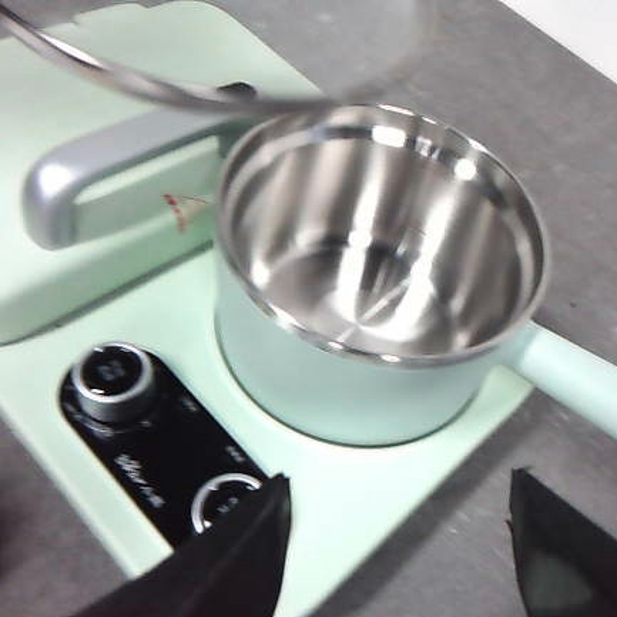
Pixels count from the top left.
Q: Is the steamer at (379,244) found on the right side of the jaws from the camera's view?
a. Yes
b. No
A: b
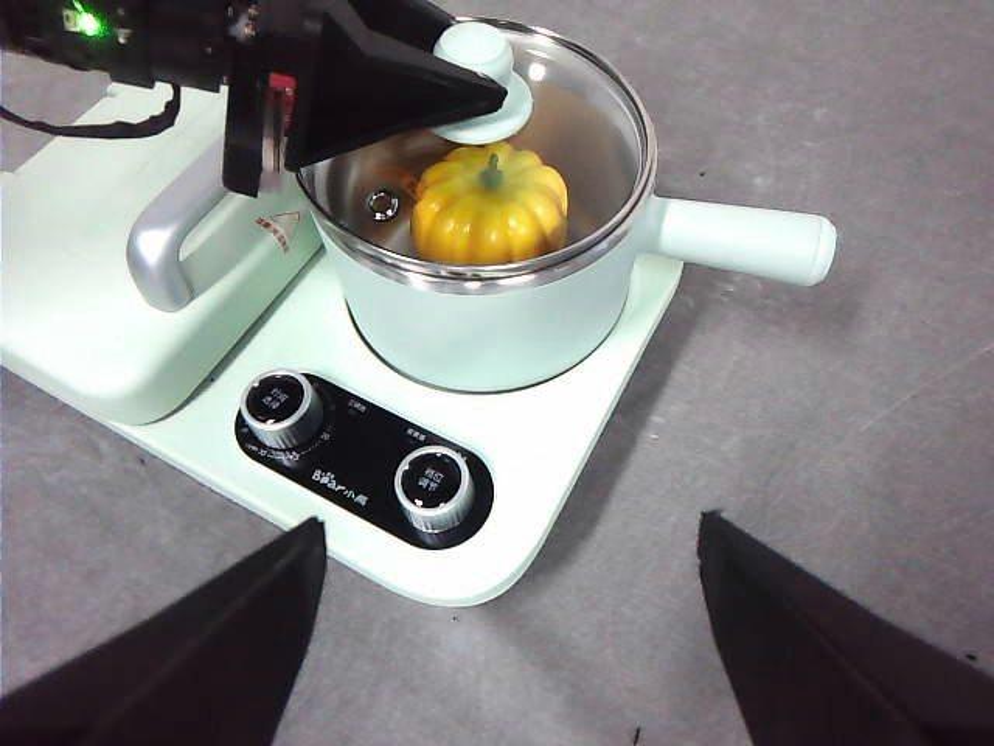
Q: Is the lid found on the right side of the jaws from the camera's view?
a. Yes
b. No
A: a
